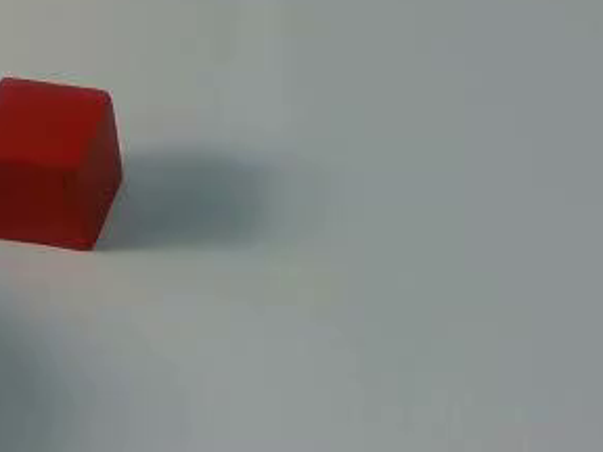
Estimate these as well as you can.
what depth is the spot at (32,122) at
That's 20.1in.
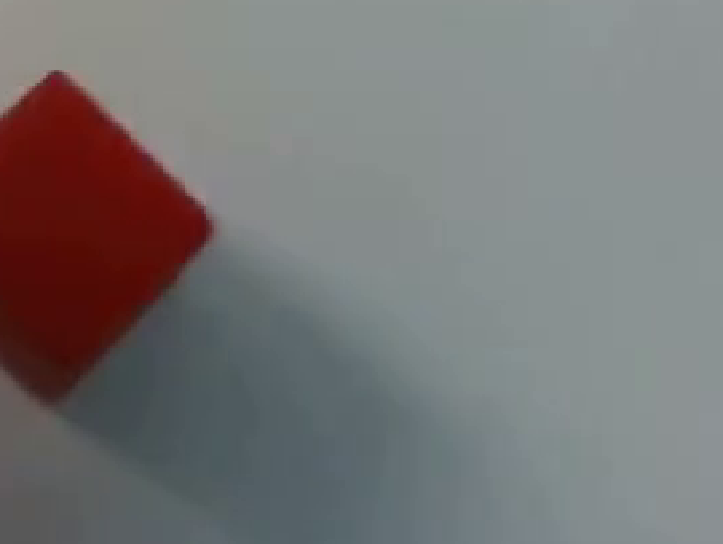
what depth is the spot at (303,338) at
That's 15.8in.
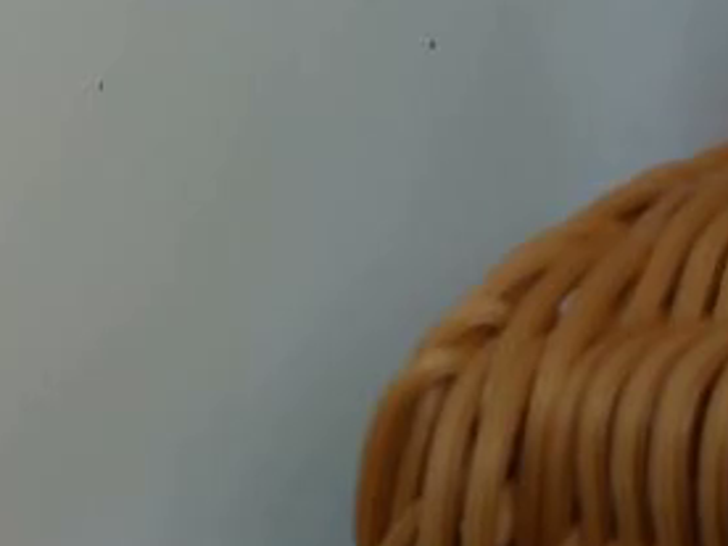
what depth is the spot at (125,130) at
That's 11.6in.
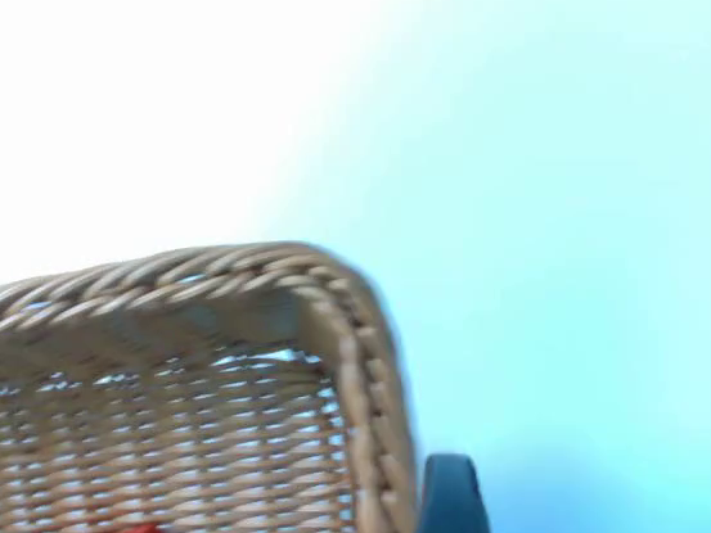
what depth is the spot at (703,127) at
That's 15.2in.
